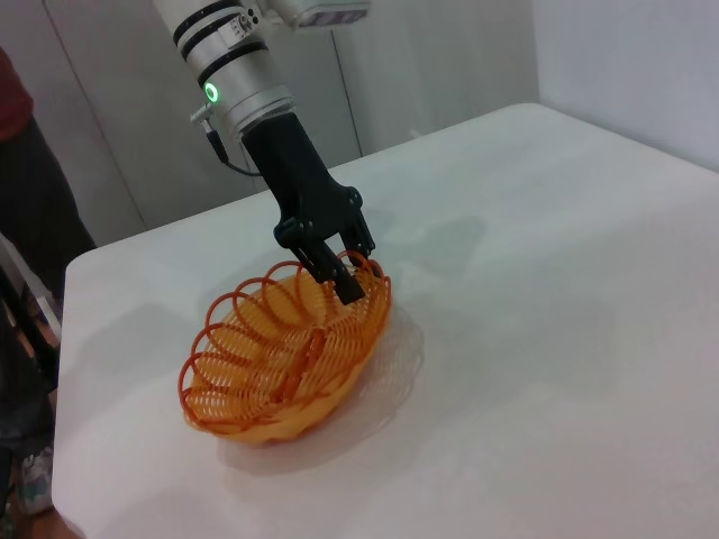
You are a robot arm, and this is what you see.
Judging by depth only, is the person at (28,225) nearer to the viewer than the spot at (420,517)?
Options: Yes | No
No

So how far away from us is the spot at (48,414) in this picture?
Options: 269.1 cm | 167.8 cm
167.8 cm

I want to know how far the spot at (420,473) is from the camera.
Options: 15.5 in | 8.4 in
15.5 in

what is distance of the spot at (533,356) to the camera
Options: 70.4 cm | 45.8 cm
45.8 cm

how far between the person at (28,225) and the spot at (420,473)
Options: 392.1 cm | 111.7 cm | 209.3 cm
111.7 cm

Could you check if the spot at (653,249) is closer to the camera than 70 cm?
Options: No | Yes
Yes

